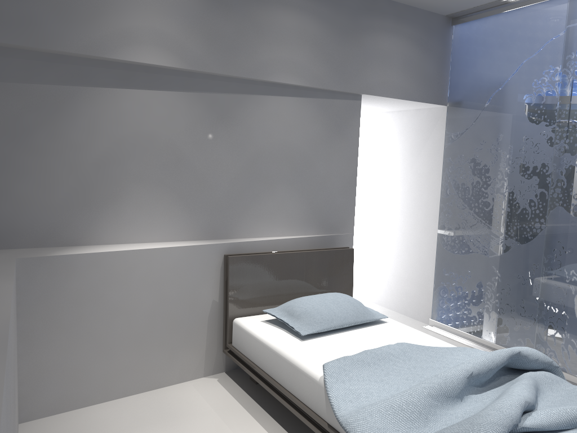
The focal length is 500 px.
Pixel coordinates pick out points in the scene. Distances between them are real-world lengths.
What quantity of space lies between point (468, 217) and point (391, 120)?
1357mm

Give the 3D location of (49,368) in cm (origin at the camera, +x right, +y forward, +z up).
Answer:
(-131, 274, -83)

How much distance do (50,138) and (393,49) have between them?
263 cm

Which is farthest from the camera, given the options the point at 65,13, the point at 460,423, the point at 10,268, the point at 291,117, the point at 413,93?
the point at 413,93

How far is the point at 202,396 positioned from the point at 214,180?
4.53 feet

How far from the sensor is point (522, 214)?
3.79m

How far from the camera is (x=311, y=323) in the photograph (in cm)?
299

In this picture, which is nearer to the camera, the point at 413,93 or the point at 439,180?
the point at 413,93

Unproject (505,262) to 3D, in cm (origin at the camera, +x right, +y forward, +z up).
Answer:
(170, 391, -36)

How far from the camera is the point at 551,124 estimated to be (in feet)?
11.7

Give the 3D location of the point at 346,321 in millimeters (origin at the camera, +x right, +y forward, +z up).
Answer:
(362, 3098, -651)

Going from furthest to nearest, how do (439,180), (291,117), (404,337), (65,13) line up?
1. (439,180)
2. (291,117)
3. (404,337)
4. (65,13)

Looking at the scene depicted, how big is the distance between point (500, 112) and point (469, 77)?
0.45 m

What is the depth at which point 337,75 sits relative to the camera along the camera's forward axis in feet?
12.3

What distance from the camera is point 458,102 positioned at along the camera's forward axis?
4.27m

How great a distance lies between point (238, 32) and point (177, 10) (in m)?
0.42

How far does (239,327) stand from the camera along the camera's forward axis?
3168mm

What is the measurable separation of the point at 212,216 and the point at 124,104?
912 millimetres

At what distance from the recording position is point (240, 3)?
326 cm

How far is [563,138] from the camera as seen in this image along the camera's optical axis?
3477 millimetres

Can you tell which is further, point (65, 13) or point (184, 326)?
point (184, 326)

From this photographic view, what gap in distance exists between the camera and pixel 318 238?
381 cm

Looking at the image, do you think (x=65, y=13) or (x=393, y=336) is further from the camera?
(x=393, y=336)
